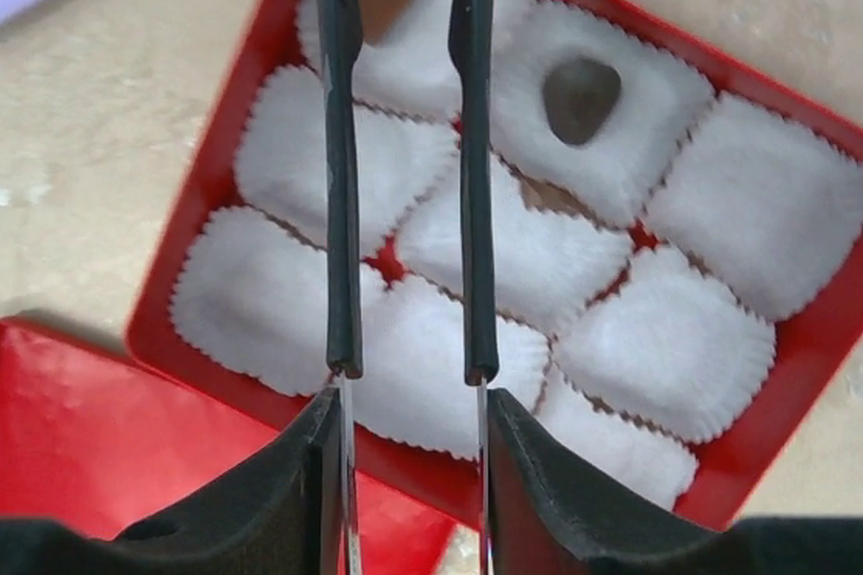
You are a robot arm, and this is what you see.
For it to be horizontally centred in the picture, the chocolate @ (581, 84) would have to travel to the left.
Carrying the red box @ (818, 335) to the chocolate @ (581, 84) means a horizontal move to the left in the frame.
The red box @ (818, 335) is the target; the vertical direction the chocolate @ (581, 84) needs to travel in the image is down.
